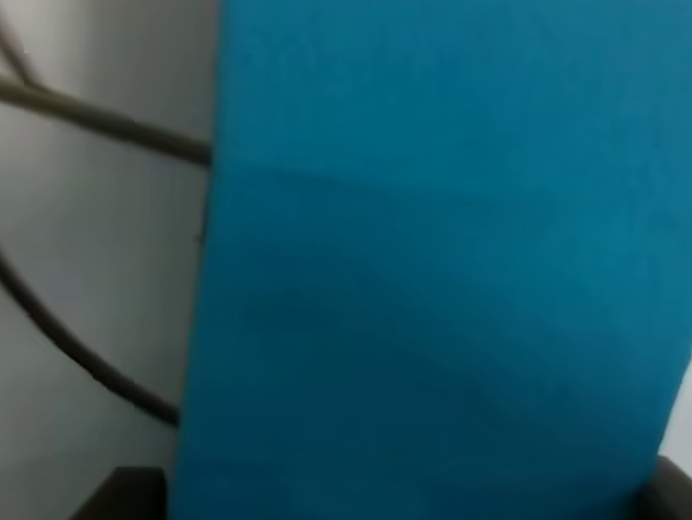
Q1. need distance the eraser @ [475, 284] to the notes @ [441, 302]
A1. 0.4 centimetres

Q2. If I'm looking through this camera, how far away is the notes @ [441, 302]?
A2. 10.4 centimetres

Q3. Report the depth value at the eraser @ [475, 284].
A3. 10.4 centimetres

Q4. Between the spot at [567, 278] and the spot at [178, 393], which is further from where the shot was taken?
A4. The spot at [178, 393]

